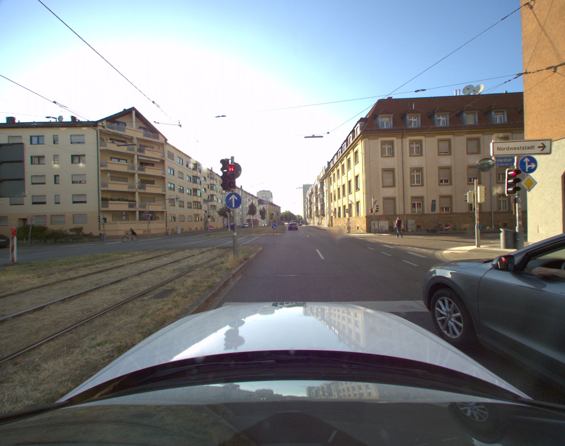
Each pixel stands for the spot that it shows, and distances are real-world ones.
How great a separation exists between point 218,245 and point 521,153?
1465 centimetres

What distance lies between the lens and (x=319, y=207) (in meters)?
55.5

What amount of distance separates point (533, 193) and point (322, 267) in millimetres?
8963

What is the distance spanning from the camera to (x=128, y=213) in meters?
32.2

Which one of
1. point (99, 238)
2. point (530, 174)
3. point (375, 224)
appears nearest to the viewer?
point (530, 174)

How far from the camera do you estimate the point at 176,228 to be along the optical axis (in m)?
38.6

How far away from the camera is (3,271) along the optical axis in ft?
23.1

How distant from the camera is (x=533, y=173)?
27.0 feet

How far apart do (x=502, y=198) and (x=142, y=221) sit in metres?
47.4

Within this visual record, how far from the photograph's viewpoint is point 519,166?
6.99 metres

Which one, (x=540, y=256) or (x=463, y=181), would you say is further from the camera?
(x=463, y=181)

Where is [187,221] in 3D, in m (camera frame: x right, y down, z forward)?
(-20.09, -0.11, 42.81)

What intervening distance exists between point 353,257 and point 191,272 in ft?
20.2

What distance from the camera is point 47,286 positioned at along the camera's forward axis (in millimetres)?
5328

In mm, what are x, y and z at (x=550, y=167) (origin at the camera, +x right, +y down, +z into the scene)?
(9606, -1966, 7692)

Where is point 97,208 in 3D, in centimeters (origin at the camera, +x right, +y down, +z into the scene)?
(-2646, -187, 2963)

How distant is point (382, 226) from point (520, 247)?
2416 cm

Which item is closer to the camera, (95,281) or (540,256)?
(540,256)

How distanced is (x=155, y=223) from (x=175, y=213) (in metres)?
6.05

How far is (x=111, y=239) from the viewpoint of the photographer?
2932cm

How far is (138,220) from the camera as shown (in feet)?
108

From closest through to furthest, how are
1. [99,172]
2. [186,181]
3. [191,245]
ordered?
[191,245], [99,172], [186,181]

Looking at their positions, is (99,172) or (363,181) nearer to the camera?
(363,181)
